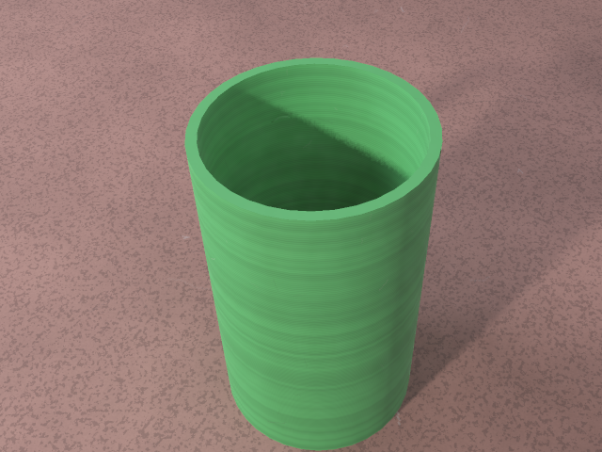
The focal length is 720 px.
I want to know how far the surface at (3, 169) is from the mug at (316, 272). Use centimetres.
22.6 cm.
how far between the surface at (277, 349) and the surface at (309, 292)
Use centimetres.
2.9 cm.
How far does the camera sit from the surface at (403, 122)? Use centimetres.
20.2 cm.
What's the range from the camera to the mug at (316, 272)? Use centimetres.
17.5 cm.
